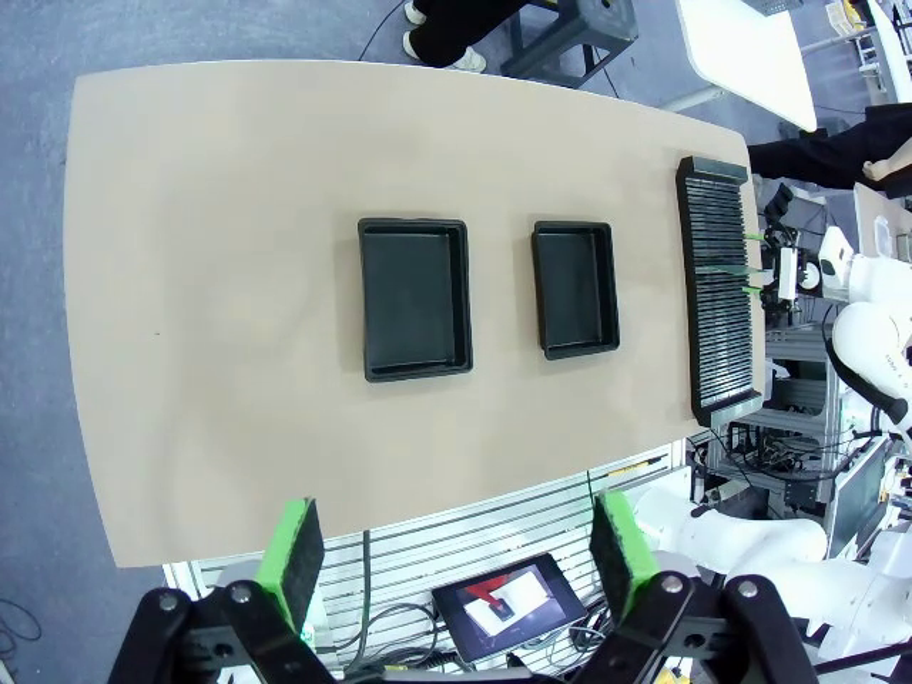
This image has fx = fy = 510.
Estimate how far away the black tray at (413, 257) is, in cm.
61.4
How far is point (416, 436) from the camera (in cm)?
64.7
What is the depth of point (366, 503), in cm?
62.3
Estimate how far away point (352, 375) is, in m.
0.608
